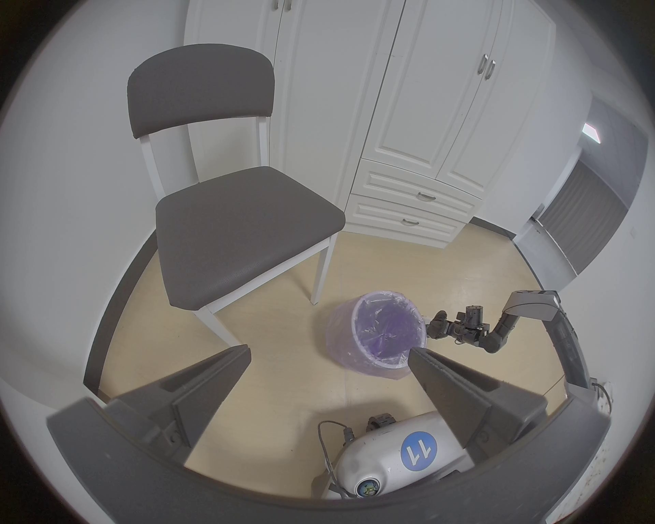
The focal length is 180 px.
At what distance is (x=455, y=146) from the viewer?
2.001ft

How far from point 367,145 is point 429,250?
31.74 inches

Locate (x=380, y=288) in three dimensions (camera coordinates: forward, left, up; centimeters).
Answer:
(83.6, -26.1, -12.3)

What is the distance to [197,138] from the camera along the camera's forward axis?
0.58 metres

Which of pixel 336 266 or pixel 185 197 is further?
pixel 336 266

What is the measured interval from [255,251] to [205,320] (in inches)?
6.73

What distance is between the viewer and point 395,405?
50.8 cm

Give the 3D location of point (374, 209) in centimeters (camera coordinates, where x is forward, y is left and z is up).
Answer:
(91.8, -25.7, 29.0)

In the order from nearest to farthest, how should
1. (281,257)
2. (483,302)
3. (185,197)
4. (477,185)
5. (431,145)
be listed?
(281,257) < (185,197) < (431,145) < (477,185) < (483,302)

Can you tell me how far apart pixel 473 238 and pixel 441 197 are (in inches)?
38.27

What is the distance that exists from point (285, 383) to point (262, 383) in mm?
77

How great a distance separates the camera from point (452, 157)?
65.4 centimetres

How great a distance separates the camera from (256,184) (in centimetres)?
42.8

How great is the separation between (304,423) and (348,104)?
113.2 centimetres

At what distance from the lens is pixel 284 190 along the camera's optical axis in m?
0.43

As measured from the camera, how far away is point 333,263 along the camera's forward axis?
0.89 metres

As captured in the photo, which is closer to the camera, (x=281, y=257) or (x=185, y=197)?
(x=281, y=257)

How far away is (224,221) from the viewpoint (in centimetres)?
32.2

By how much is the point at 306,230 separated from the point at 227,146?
672mm

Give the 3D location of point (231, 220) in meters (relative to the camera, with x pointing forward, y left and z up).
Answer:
(0.327, 0.191, 0.085)

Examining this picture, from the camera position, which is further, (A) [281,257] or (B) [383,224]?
(B) [383,224]

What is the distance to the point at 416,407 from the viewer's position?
1.653ft

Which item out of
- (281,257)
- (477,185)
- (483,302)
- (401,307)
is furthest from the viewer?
(483,302)
